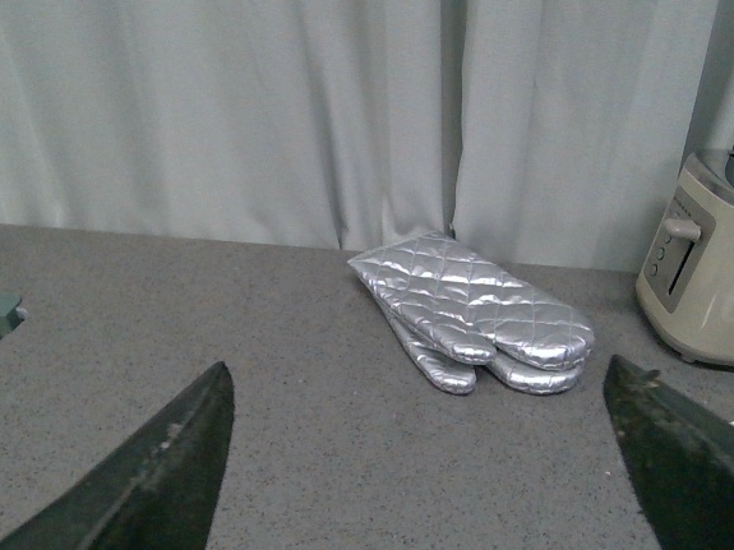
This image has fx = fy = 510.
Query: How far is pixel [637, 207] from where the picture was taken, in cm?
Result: 62.4 cm
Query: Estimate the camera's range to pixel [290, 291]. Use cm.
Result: 62.0 cm
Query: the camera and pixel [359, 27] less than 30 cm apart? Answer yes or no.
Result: no
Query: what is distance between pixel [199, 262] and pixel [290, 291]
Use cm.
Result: 14.1 cm
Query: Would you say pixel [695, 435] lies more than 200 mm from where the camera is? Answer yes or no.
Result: no
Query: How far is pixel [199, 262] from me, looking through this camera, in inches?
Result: 26.3 in
